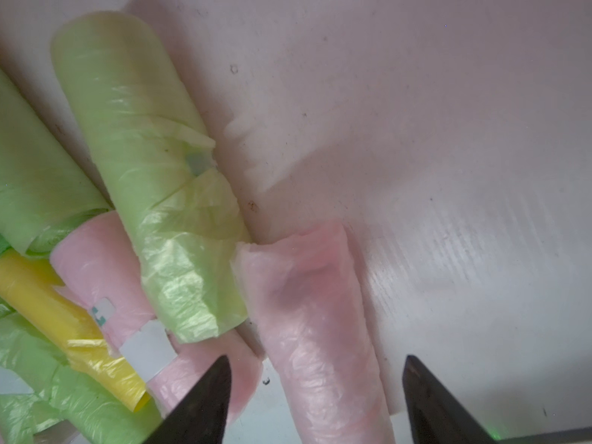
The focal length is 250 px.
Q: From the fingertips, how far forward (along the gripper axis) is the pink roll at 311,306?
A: About 2.7 centimeters along the axis.
